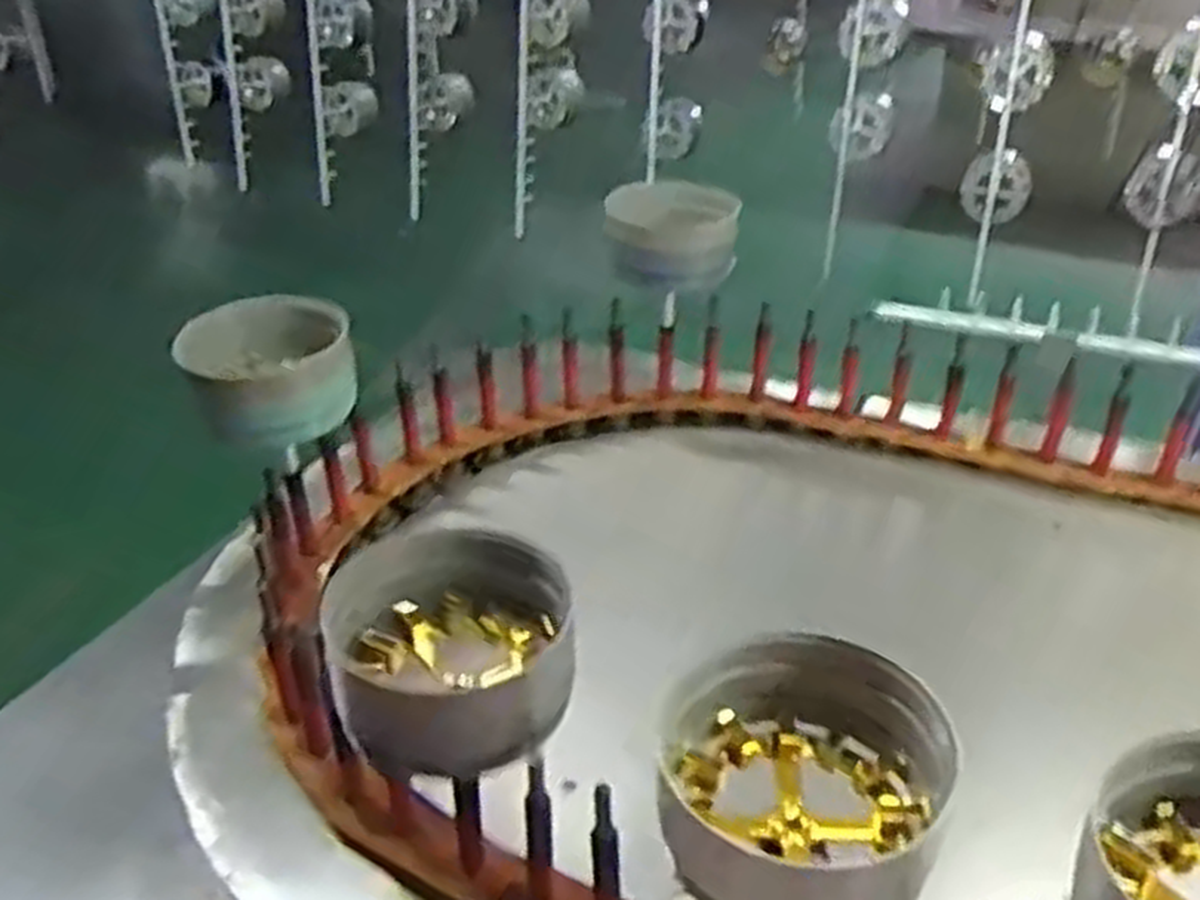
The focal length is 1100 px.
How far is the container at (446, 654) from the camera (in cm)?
63.0
